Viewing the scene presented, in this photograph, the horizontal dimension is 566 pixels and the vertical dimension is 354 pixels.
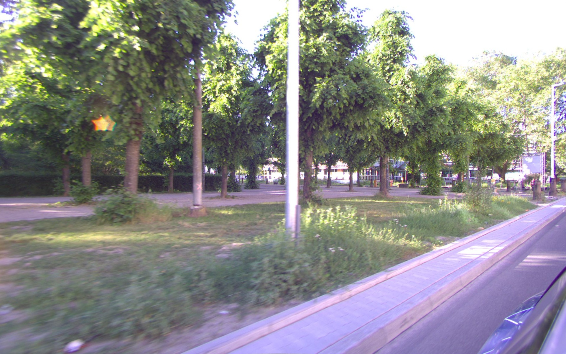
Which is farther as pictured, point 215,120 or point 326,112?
point 215,120

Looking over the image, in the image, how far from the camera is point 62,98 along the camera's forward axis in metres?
10.9

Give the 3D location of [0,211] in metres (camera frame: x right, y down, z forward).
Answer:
(-9.87, 1.28, 10.36)

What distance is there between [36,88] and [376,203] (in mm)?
15404

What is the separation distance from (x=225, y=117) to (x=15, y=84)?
8.31m

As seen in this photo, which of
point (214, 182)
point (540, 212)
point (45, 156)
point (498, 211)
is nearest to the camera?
point (498, 211)

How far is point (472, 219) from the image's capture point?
25.7 feet

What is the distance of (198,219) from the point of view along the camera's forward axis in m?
8.40

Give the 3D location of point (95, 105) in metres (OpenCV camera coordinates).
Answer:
(-5.36, -1.92, 8.54)

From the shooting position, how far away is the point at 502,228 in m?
7.35

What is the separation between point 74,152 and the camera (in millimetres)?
12634

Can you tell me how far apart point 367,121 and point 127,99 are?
7932 mm

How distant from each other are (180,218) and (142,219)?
1004mm

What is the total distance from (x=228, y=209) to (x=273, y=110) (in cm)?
396

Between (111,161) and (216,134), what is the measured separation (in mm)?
14243

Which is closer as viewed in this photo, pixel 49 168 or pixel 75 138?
pixel 75 138

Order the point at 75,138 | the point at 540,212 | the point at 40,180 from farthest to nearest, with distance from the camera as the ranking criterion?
the point at 40,180 → the point at 75,138 → the point at 540,212

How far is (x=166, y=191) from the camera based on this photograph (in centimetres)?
2248

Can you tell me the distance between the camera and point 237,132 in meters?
16.9

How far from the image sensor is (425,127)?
621 inches

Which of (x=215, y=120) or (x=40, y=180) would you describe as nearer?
(x=215, y=120)

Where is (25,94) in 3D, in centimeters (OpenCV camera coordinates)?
(-918, -274, 1057)

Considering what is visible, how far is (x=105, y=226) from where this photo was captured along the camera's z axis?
7.14 m
